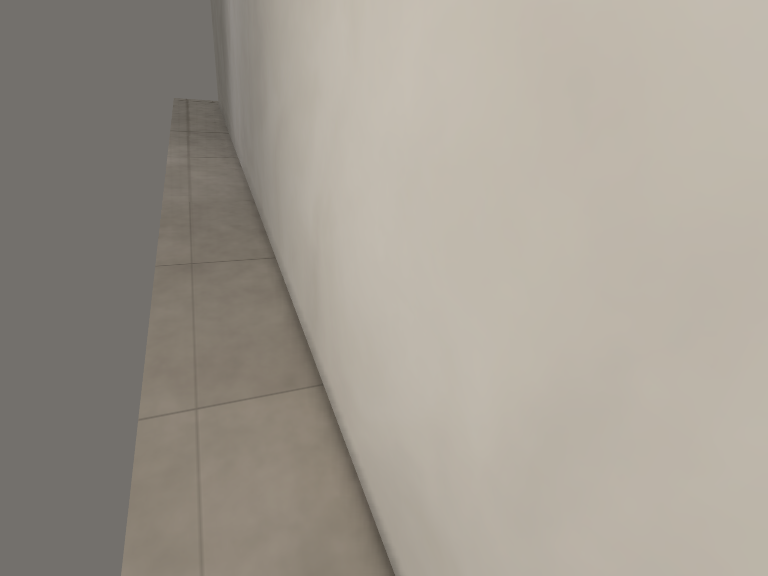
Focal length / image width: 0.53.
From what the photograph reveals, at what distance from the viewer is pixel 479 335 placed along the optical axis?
344 millimetres

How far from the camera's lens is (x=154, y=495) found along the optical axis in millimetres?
650

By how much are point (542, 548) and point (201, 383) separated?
0.746 metres

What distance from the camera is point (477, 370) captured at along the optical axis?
0.352 m

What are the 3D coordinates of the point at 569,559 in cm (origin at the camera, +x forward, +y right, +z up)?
(27.5, 12.3, -18.0)

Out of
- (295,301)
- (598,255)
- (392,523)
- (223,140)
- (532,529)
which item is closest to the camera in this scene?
(598,255)

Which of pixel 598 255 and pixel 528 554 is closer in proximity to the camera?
pixel 598 255

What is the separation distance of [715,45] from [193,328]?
1046mm

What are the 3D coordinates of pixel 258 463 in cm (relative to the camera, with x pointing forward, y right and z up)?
(71.9, -21.7, -30.4)

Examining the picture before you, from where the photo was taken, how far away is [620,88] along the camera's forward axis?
21.0 centimetres

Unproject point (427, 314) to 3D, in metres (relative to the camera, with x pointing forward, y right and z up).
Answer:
(0.425, 0.045, -0.027)

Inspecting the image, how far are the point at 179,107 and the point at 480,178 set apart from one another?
3.679 metres

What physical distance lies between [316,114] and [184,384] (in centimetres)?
59.4

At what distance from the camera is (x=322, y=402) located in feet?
2.801

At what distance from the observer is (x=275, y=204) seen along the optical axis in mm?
1258

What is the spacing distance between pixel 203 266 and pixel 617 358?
1.238 m

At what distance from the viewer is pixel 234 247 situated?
1387mm

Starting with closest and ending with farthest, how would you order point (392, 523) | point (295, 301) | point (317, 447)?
point (392, 523) < point (317, 447) < point (295, 301)

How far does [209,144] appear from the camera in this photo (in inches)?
96.71

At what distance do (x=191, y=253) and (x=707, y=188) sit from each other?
1366 millimetres

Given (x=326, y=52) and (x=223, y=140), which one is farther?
(x=223, y=140)

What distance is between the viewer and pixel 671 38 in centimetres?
18.5
